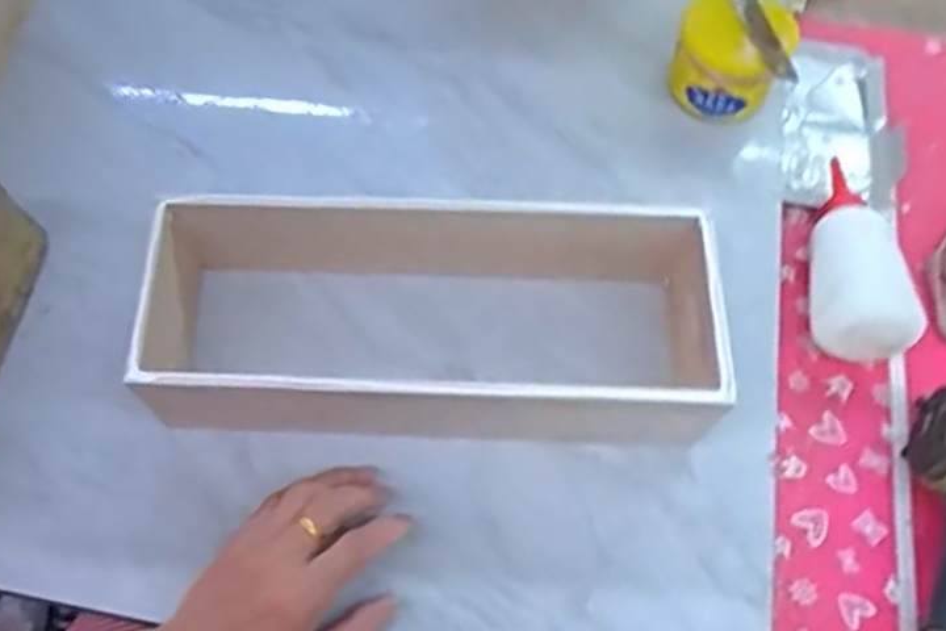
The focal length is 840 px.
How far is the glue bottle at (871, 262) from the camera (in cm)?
57.8
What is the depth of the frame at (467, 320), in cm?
52.5
